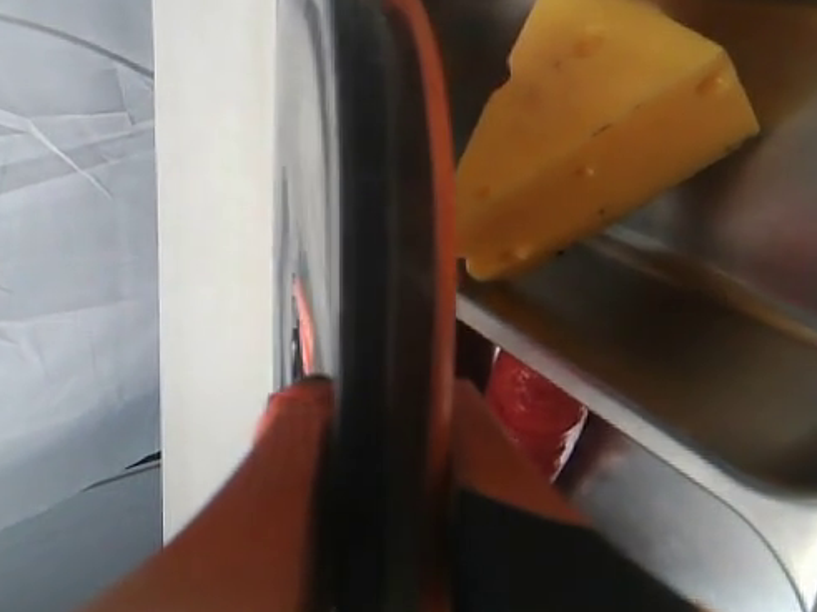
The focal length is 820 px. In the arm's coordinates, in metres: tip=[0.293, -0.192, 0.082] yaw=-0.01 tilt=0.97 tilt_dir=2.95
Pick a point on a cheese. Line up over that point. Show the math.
Cheese: pixel (618, 102)
Spot straight below the gripper: (743, 324)
Gap right in the image ~ -0.015 m
Gap up in the image ~ 0.046 m
Image right, in the arm's axes = (cos(yaw), sin(yaw)) = (cos(-0.01), sin(-0.01)) = (1.000, -0.010)
Image up, in the arm's axes = (-sin(yaw), cos(yaw)) = (0.010, 1.000)
Move = gap right * image right + gap up * image up = -0.015 * (1.000, -0.010) + 0.046 * (0.010, 1.000) = (-0.015, 0.046) m
New position = tip + move = (0.293, -0.192) + (-0.015, 0.046) = (0.278, -0.146) m
Length of the move = sqrt((-0.015)**2 + 0.046**2) = 0.048 m
Lined up before moving (within 0.02 m)? 0.048 >= 0.02, so no
